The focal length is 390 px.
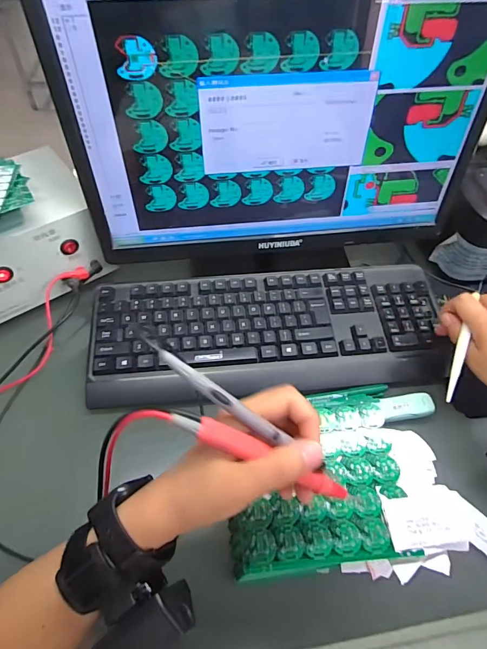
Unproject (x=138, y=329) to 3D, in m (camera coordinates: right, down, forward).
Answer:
(-0.124, 0.005, 0.458)

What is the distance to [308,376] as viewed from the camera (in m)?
0.455

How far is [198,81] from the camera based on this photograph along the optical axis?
1.183ft

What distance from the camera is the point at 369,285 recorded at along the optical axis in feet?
1.661

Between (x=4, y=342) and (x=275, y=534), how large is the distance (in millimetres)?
424

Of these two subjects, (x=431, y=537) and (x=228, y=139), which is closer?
(x=431, y=537)

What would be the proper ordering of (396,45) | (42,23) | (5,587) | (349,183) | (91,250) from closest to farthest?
(5,587) → (42,23) → (396,45) → (349,183) → (91,250)

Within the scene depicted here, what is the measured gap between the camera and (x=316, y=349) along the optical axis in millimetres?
459

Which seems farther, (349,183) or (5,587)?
(349,183)

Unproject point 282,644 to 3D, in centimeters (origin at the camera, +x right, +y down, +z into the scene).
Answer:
(3.4, 27.8, 33.7)

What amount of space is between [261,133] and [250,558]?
38.6 centimetres

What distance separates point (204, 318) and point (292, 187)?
18.4 centimetres

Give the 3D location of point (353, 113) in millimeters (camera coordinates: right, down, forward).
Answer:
(112, -217, 398)

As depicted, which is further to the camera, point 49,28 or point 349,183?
point 349,183

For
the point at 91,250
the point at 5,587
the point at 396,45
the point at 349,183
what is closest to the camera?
the point at 5,587

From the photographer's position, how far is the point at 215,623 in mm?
342

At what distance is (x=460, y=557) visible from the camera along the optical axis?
36.4 centimetres

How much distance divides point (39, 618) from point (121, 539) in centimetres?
7.0

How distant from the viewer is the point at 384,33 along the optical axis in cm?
35.1

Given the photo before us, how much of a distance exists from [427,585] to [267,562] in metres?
0.185

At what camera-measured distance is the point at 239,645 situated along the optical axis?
33.7 cm

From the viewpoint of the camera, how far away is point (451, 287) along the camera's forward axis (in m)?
0.548
